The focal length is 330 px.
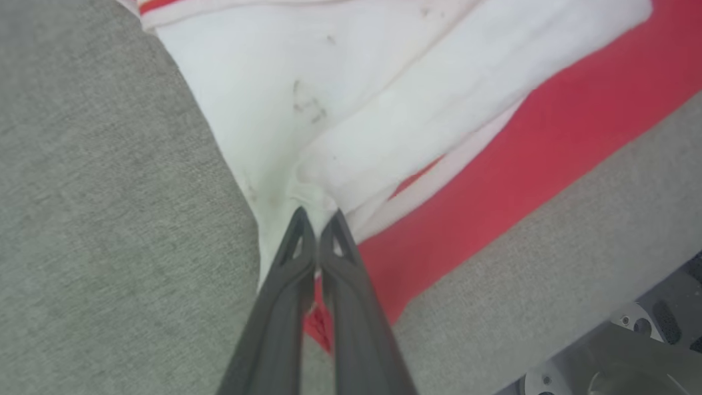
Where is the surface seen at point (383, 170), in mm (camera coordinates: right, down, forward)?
(12, -10, 117)

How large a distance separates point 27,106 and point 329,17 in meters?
0.12

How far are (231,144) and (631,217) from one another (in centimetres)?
18.5

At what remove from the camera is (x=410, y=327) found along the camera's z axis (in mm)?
144

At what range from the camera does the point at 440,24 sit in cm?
11.8

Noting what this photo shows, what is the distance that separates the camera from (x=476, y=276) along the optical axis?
0.480 feet

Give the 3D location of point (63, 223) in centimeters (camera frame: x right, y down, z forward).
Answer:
(-11.0, 1.0, 11.5)

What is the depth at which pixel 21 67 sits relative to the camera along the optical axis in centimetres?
11.2

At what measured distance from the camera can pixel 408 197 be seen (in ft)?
0.42

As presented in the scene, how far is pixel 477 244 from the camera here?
14.3 centimetres

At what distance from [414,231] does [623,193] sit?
0.344ft

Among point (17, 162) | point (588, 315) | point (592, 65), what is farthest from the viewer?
point (588, 315)

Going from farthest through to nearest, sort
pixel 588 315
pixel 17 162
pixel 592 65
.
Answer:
1. pixel 588 315
2. pixel 592 65
3. pixel 17 162

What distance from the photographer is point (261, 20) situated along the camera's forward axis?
4.47 inches

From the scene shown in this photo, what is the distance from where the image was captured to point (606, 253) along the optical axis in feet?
0.51

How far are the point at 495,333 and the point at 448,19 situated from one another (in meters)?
0.14

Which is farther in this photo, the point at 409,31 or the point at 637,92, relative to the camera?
the point at 637,92

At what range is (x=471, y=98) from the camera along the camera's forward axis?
11.8 centimetres

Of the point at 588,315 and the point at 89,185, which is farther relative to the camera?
the point at 588,315

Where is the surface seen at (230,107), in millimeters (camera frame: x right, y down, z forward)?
(-45, -34, 118)

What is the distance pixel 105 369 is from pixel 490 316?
164 mm

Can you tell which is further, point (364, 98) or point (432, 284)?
point (432, 284)
